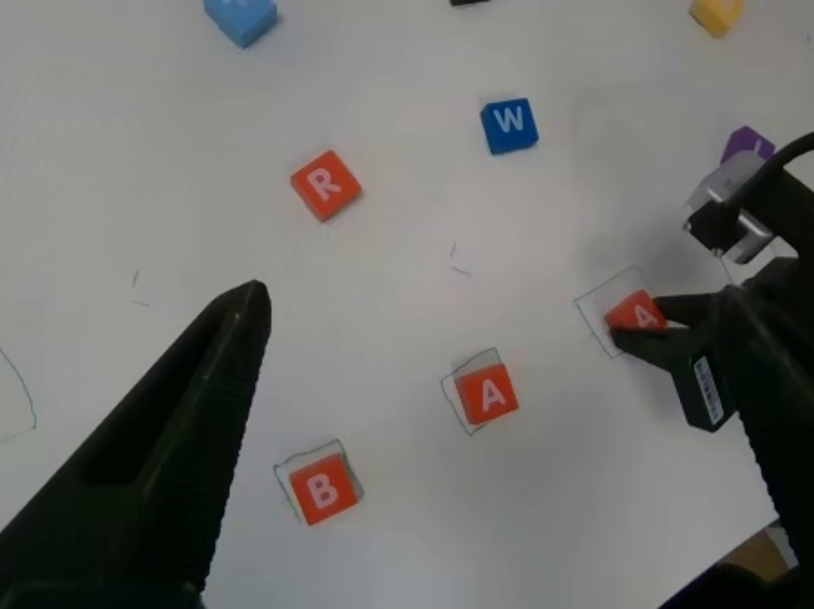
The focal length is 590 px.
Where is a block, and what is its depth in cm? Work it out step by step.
Pixel: (324, 181)
Edge pixels: (309, 164), (343, 207)
Size in the image = sqrt((343 - 309)^2 + (207 - 164)^2) = 55 px
Real size ≈ 3.1 cm
Distance = focal length * real size / size in the image = 590 * 3.1 / 55 = 33.3 cm
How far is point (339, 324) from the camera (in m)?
0.348
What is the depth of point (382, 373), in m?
0.352
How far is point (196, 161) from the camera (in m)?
0.336
